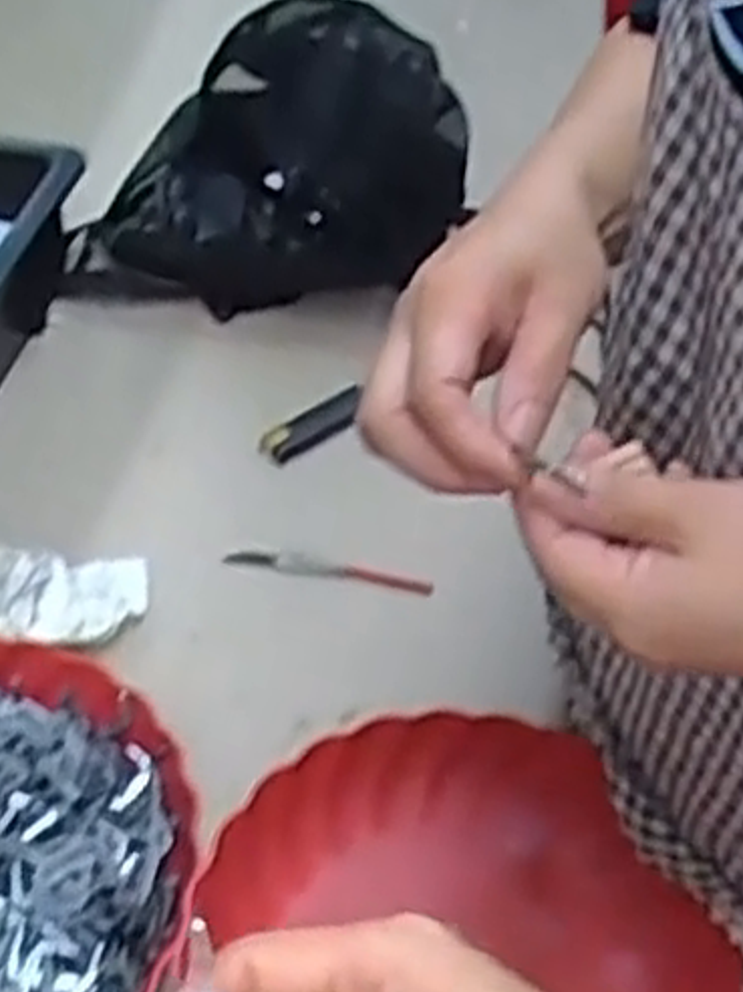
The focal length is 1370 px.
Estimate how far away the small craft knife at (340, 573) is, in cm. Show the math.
Edges: (226, 554), (433, 585)
Actual size across the line of sight ≈ 12.2 cm
Size in pixels = √((433 - 226)² + (585 - 554)²) = 209 px
Depth = focal length · actual size / size in pixels = 1370 · 12.2 / 209 = 80.0 cm
